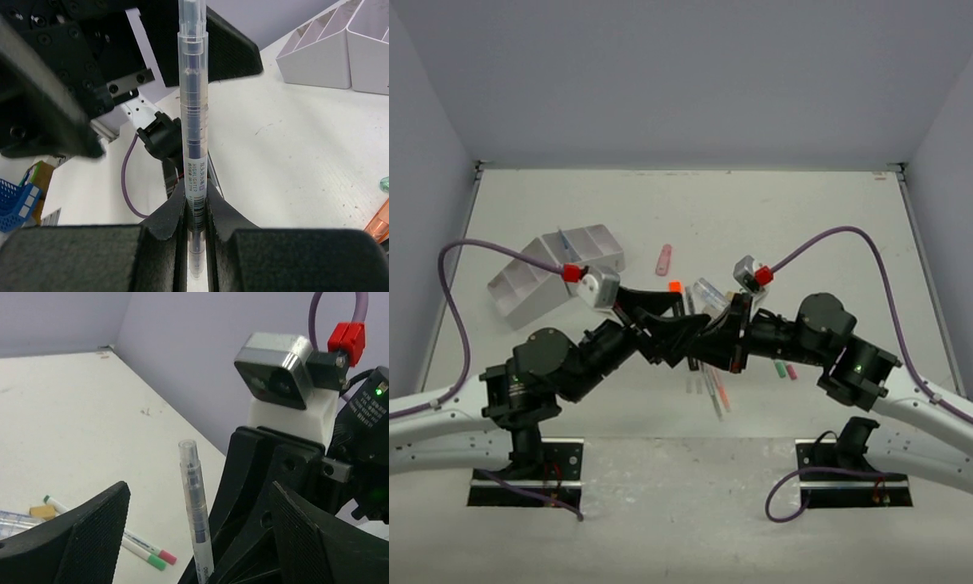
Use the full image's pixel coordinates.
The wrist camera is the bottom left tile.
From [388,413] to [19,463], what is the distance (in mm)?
540

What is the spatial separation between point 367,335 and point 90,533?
667 millimetres

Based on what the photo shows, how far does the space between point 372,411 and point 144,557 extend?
40.7 cm

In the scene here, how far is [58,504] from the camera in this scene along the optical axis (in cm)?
49.8

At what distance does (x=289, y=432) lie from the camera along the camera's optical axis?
196mm

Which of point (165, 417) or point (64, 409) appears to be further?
point (165, 417)

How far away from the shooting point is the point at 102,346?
3.171 ft

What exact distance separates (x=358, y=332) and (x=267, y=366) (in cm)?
5.1

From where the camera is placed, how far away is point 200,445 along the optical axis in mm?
792

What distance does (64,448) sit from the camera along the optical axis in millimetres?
598

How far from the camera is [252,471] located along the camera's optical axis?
0.620 ft

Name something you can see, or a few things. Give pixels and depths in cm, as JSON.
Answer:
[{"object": "green light", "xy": [378, 391], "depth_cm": 21.0}, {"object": "red plug", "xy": [346, 337], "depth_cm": 16.3}]

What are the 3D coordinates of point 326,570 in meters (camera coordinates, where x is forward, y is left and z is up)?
(0.078, -0.035, -0.035)

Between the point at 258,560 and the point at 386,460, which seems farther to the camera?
the point at 386,460

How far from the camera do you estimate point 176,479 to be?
66.7 cm

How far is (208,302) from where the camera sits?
2.571ft

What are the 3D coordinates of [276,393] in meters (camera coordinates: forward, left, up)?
(0.186, -0.050, 0.026)

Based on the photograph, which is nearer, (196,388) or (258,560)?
(258,560)
